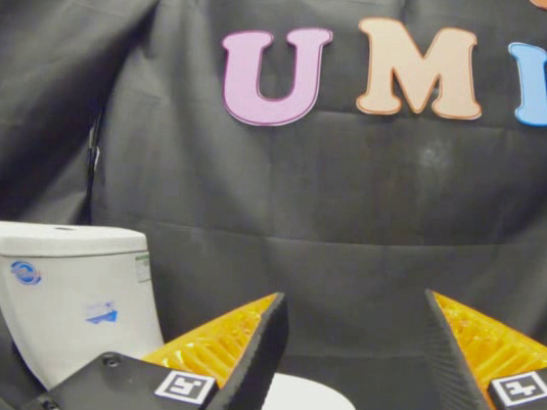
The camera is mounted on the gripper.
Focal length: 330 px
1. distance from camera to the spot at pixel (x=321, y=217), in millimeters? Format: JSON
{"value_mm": 830}
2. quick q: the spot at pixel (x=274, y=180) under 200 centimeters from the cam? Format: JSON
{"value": true}
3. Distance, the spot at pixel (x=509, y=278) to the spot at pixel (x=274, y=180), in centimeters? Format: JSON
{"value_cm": 71.0}
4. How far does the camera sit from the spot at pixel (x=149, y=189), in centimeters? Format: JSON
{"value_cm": 90.4}
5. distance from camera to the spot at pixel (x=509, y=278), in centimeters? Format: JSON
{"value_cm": 72.9}
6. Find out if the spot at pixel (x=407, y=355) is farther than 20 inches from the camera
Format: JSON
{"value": true}
